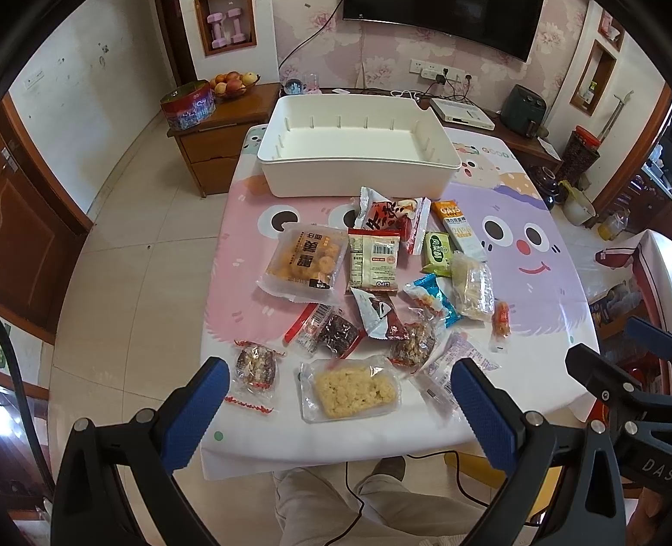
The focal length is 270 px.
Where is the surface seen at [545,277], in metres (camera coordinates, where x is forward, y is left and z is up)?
(0.360, -0.368, -0.002)

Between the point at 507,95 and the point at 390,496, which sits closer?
the point at 390,496

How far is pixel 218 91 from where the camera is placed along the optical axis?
0.95 meters

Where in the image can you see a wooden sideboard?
(218, 139)

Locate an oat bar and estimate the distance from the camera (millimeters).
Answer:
[458, 228], 378 millimeters

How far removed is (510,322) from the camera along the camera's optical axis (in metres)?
0.32

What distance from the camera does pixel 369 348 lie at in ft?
1.02

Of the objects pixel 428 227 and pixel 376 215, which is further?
pixel 428 227

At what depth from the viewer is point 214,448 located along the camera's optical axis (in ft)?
0.80

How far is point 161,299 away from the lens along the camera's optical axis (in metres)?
1.04

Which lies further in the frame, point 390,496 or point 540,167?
point 540,167

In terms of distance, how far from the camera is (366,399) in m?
0.26

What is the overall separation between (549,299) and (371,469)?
31.34 inches

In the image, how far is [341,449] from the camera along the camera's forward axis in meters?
0.25

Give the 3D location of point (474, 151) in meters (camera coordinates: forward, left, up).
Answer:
(0.521, -0.325, 0.292)

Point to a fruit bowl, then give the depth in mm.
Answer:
[233,85], 939 mm

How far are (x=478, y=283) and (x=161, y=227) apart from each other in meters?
1.52

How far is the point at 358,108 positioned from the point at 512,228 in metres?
0.39

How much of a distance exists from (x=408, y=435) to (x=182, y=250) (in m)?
1.29

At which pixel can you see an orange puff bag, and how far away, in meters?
(305, 259), 0.317 meters

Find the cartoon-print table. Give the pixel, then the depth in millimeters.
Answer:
(551, 290), 347 millimeters

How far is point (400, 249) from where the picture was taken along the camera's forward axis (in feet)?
1.24

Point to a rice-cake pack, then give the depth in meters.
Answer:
(352, 392), 0.257 meters
